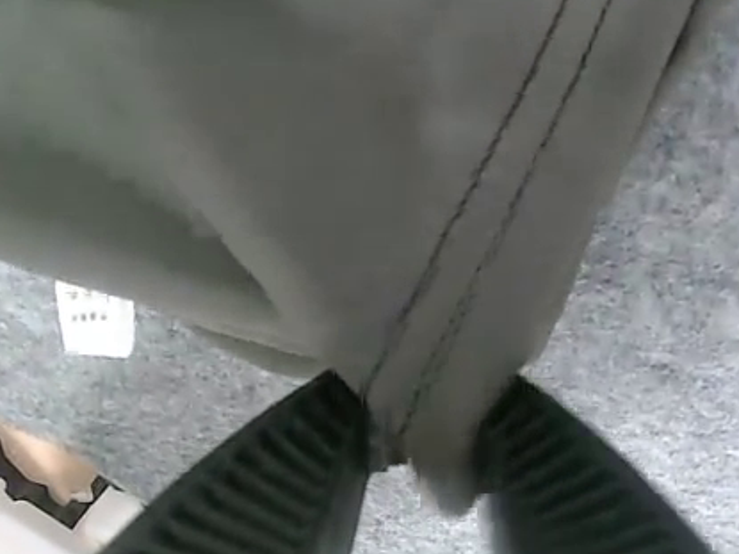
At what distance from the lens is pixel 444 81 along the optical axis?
0.130m

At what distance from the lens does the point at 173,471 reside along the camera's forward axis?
240 mm

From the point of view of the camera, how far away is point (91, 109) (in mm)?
157

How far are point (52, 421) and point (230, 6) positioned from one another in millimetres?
150

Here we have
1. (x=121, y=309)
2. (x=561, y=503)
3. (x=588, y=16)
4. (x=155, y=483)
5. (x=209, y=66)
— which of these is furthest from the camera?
(x=155, y=483)

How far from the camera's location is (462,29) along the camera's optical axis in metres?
0.126

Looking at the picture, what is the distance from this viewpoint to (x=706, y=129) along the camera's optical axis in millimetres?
137

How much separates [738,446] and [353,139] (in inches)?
4.43

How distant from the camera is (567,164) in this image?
0.414 ft

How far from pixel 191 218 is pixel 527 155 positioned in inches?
2.75

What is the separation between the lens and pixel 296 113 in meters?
0.142

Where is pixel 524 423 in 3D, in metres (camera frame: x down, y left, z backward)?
(0.021, -0.022, -0.113)

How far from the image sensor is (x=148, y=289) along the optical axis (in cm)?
17.1

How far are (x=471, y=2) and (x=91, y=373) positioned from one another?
150 mm

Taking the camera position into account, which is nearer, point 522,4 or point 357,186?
point 522,4

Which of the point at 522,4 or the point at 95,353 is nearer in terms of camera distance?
the point at 522,4

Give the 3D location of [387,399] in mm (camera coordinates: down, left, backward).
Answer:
(19, -3, -124)

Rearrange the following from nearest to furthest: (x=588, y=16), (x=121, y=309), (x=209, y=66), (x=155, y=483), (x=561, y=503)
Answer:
(x=561, y=503)
(x=588, y=16)
(x=209, y=66)
(x=121, y=309)
(x=155, y=483)

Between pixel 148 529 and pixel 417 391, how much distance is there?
0.047 m

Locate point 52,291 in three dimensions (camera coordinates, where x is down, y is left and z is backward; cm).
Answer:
(0.3, 7.7, -20.9)

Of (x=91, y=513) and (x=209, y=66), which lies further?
(x=91, y=513)

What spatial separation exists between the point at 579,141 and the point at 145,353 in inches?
5.25

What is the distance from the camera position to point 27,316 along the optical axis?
0.716 feet
